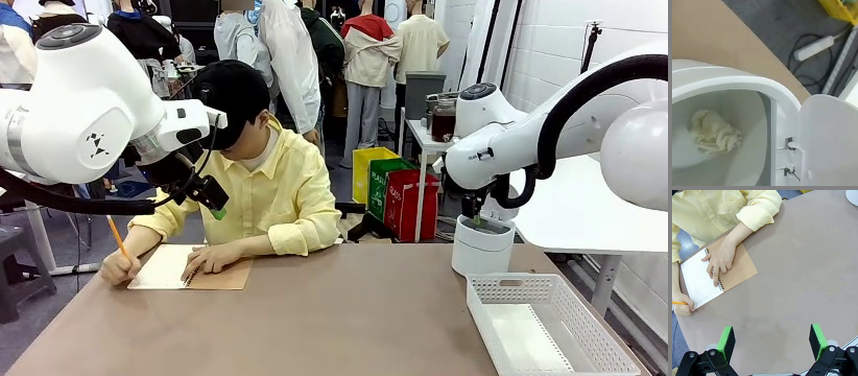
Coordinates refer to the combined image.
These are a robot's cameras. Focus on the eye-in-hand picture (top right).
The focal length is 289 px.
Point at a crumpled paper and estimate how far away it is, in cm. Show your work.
Position in the image: (715, 131)
Edge pixels: (692, 118), (731, 149)
Size in the image = sqrt((731 - 692)**2 + (149 - 118)**2) = 50 px
Actual size ~ 5.2 cm
Depth = focal length * actual size / size in the image = 289 * 5.2 / 50 = 30.1 cm
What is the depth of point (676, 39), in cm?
27.1
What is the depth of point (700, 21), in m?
0.276
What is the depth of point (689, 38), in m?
0.277
